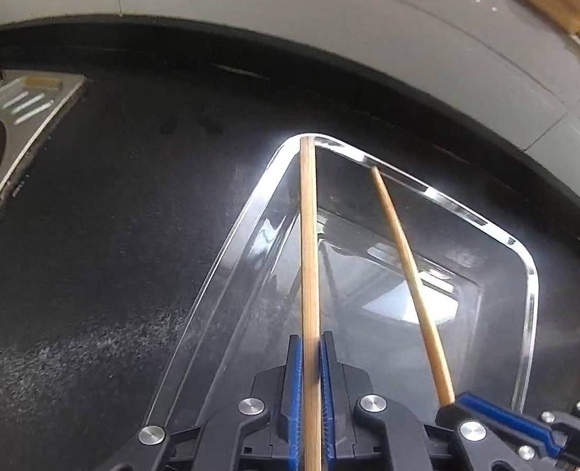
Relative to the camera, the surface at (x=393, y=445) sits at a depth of 0.058 m.
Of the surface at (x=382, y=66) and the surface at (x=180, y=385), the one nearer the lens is the surface at (x=180, y=385).
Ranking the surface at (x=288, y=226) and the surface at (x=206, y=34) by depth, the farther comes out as the surface at (x=206, y=34).
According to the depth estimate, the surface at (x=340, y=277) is 0.207 m from the camera.
